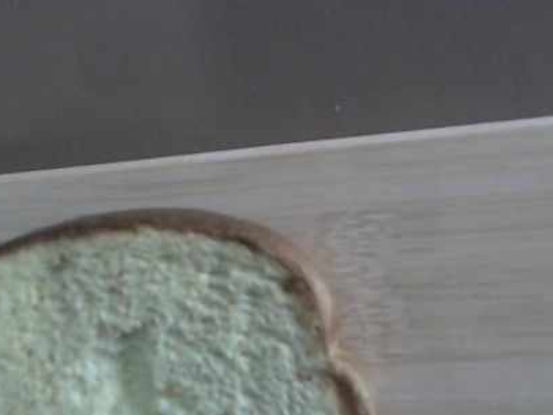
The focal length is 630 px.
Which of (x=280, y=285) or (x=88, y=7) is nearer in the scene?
(x=280, y=285)

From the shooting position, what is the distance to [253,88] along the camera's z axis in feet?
0.56

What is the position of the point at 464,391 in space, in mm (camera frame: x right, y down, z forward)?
(46, 45, 153)

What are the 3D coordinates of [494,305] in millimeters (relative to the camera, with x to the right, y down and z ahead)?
(52, 23, 148)

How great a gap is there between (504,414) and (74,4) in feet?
0.51

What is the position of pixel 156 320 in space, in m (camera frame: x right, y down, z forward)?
(-0.028, 0.026, 0.146)

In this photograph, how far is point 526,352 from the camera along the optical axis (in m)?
0.15

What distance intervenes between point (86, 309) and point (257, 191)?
4.9 centimetres

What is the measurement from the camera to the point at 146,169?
0.541 ft

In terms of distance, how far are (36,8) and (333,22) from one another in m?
0.09

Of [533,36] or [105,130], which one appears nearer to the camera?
[533,36]

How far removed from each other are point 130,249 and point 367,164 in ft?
0.19

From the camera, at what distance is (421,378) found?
0.15 metres

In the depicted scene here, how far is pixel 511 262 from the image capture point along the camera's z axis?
0.15 m

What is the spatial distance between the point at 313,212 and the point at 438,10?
59 millimetres

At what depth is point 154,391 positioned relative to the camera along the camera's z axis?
14.7cm

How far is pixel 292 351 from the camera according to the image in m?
0.14

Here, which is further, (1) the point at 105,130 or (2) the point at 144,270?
(1) the point at 105,130

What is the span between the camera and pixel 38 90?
0.603 feet

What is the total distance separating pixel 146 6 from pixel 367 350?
0.11 m

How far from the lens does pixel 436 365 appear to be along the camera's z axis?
154mm
